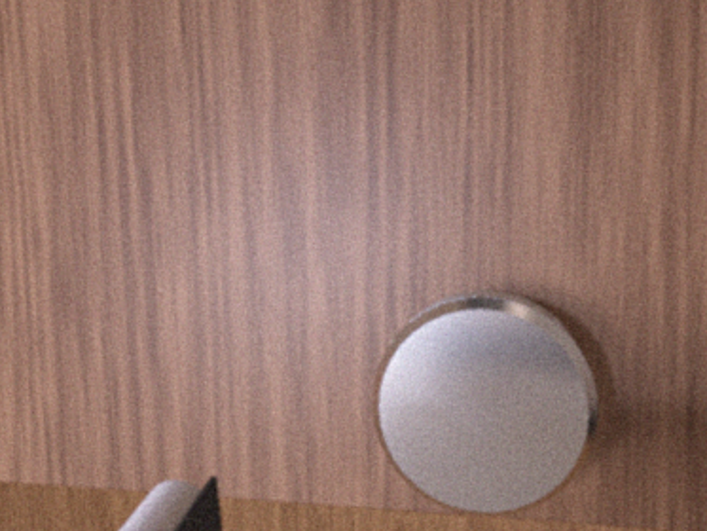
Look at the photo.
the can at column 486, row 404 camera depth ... 7.3 in.
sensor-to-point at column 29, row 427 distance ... 11.4 in.
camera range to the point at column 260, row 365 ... 9.8 in.
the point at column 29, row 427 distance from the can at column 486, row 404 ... 9.3 in.
